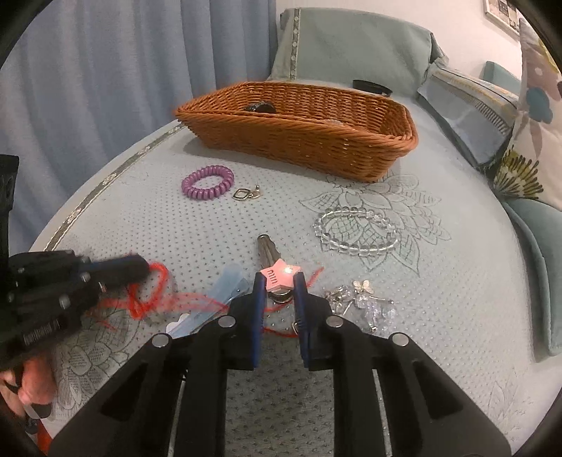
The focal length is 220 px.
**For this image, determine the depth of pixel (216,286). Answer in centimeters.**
13.5 cm or so.

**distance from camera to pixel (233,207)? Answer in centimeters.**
Approximately 18.9 cm.

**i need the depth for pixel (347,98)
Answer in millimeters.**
I'd estimate 282 mm.

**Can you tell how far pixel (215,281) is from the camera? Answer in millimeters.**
139 mm, roughly.

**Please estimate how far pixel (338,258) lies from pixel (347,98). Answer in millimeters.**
266 mm or so.

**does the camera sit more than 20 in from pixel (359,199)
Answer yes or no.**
no

